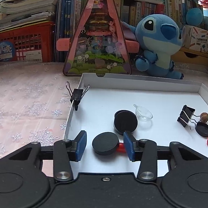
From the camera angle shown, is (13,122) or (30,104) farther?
(30,104)

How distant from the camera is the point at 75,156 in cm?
10.1

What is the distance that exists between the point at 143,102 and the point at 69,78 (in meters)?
0.187

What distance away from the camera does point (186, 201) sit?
0.039m

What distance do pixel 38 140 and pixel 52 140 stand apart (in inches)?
0.78

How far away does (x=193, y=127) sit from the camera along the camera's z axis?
21.9 centimetres

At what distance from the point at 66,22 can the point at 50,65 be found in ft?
0.478

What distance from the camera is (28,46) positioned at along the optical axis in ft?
1.303

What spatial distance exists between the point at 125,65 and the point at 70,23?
0.220m

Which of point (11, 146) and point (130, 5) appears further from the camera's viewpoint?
point (130, 5)

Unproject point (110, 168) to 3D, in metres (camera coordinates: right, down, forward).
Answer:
(0.008, 0.076, 0.156)

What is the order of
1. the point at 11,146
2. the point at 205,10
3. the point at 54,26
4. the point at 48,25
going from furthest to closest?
the point at 205,10, the point at 54,26, the point at 48,25, the point at 11,146

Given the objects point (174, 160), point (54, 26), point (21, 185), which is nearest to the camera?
point (21, 185)

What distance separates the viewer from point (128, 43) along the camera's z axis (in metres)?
0.369

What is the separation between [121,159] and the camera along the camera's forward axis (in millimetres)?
167

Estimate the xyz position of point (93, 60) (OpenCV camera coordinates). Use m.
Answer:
(-0.028, -0.115, 0.362)

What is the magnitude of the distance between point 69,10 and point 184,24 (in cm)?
44.5

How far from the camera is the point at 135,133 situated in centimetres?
20.5

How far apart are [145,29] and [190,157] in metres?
0.354

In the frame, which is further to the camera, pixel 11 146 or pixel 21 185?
pixel 11 146

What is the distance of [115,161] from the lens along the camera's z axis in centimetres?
16.4

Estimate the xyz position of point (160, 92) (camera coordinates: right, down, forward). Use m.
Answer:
(0.130, -0.025, 0.310)

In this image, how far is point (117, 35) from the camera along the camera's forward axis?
1.090 ft
